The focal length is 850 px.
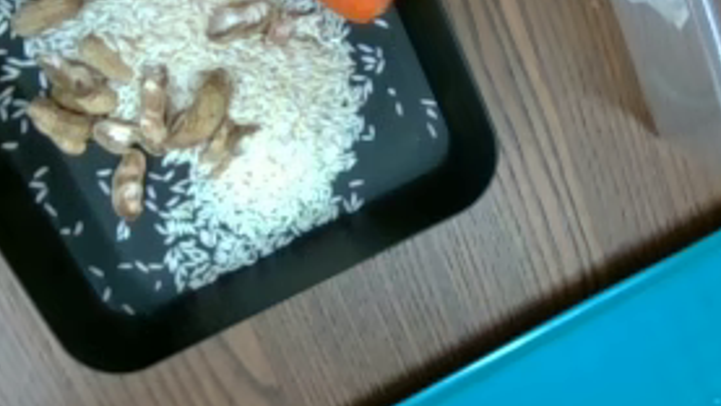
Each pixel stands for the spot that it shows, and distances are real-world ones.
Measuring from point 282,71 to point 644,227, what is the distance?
0.180 m

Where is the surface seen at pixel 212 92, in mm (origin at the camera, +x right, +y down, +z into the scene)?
(-57, -42, 336)

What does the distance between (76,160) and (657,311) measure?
0.268 metres

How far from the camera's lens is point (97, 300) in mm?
359

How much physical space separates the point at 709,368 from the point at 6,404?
328 millimetres

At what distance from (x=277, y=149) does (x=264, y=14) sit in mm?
53

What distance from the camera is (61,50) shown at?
33.4cm

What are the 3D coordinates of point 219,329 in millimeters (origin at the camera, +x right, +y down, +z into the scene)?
(-58, 53, 351)

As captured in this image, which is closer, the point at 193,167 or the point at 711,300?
the point at 193,167

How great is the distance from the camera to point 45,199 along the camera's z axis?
34.8 centimetres

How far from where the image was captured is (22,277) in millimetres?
325

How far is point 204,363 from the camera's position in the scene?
374 mm

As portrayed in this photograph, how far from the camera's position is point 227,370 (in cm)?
37.6

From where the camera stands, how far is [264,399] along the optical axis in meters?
0.381

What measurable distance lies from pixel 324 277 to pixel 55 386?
0.127 meters

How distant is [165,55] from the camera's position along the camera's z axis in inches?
13.26

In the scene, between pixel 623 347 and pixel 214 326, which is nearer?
pixel 214 326

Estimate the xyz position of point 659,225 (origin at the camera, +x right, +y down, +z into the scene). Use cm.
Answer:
(13.9, 1.1, 38.8)

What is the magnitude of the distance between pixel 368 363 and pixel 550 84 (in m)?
0.148

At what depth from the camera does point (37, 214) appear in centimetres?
34.7
